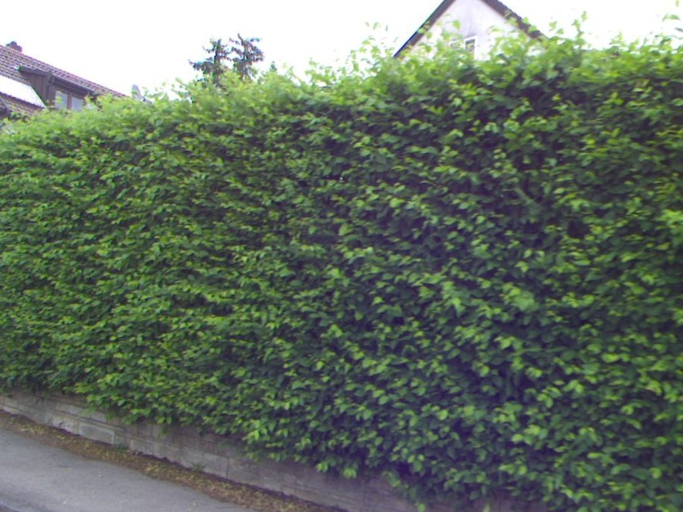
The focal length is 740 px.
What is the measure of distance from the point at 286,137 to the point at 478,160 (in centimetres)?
154

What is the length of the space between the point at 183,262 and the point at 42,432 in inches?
121

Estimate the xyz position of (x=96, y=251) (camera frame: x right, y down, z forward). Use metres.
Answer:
(-2.25, -0.02, 7.17)

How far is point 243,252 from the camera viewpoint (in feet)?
19.5

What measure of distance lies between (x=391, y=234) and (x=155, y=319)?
235cm

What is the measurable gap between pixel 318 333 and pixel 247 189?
122 cm

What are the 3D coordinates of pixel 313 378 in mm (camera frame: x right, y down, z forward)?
(-212, 900, 5628)

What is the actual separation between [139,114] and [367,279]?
289 centimetres

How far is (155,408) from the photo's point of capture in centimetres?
643

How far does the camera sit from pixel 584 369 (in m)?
4.36

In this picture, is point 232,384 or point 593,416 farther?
point 232,384

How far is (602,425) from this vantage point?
434 centimetres

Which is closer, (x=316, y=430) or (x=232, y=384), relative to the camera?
(x=316, y=430)

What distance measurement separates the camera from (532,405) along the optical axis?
459 cm

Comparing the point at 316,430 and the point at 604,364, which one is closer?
the point at 604,364

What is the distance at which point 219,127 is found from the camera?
621 cm

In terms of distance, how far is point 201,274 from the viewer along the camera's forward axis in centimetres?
606

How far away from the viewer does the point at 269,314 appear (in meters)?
5.82

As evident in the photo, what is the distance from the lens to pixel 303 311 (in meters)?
5.61

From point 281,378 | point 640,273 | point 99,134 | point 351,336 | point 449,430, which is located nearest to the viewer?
point 640,273

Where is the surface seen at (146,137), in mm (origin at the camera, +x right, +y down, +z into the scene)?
(-1720, -994, 7001)

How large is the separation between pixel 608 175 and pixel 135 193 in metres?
4.25

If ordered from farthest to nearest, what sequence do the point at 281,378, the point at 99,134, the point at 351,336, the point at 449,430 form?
1. the point at 99,134
2. the point at 281,378
3. the point at 351,336
4. the point at 449,430
